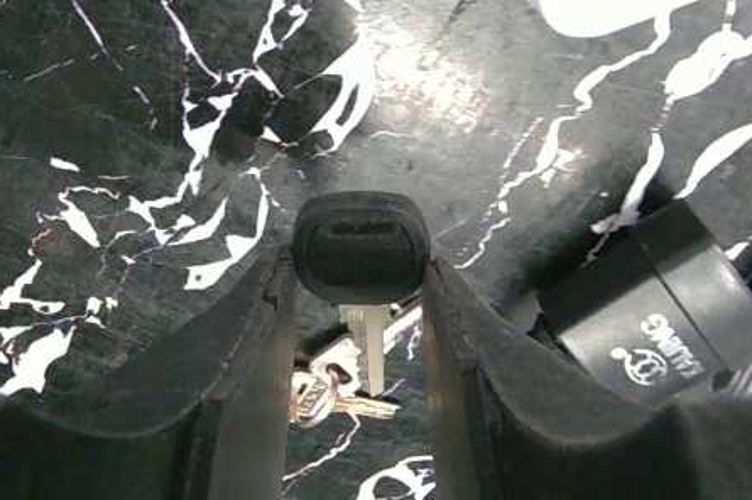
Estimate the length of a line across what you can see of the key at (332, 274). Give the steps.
Actual span: about 2.2 cm
Edges: (294, 260), (400, 300)
Span in the image = sqrt((400 - 294)^2 + (300 - 260)^2) = 113 px
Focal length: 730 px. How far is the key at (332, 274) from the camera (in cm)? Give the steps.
Depth = focal length * actual span / span in the image = 730 * 2.2 / 113 = 14.2 cm
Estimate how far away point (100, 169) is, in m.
0.164
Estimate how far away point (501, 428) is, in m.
0.064
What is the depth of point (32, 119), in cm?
15.5
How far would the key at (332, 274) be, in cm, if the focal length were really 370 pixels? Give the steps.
Depth = focal length * actual span / span in the image = 370 * 2.2 / 113 = 7.2 cm
